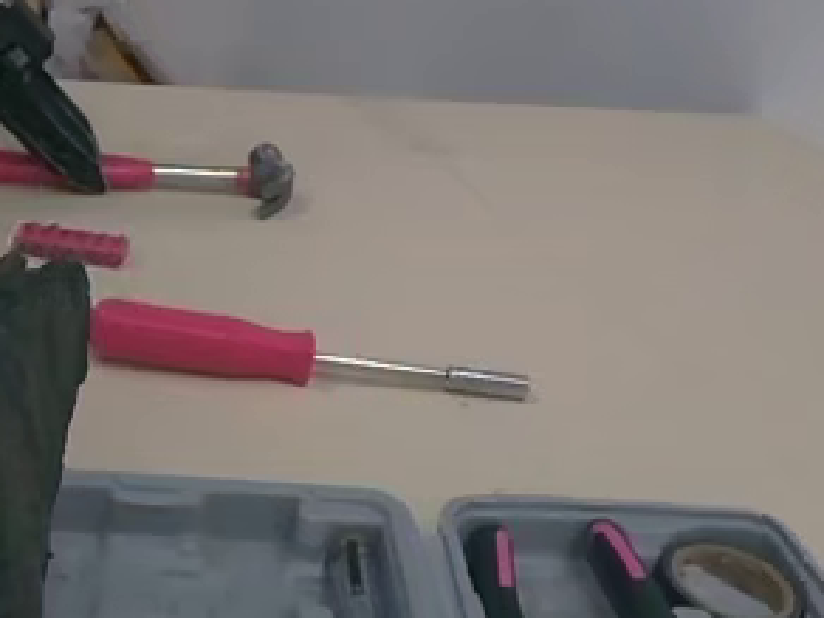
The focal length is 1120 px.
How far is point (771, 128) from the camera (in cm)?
94.7
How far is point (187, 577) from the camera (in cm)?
30.4
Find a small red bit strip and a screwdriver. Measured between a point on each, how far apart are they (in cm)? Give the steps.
Small red bit strip: at (40, 238), depth ~ 48.7 cm
Screwdriver: at (134, 331), depth ~ 41.8 cm
Difference in the image plane ~ 6.6 cm
Depth difference = 48.7 - 41.8 = 6.9 cm
Distance = sqrt(difference in the image plane**2 + depth difference**2) = sqrt(6.6**2 + 6.9**2) = 9.5 cm
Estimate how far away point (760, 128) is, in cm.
94.1
